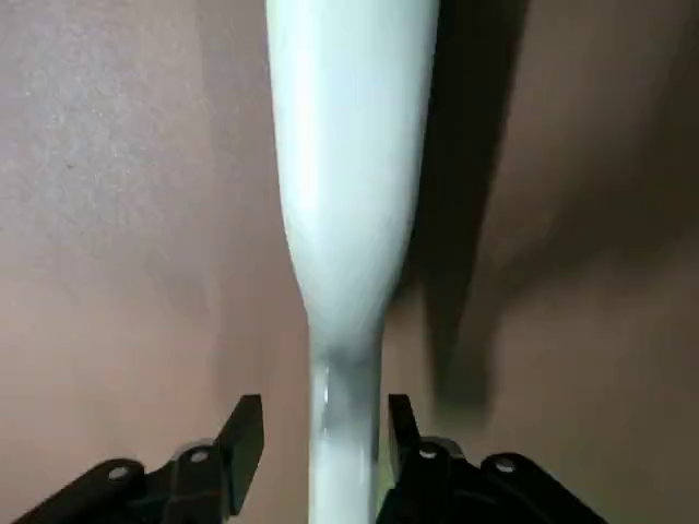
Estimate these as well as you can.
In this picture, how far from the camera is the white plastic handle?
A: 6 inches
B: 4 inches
B

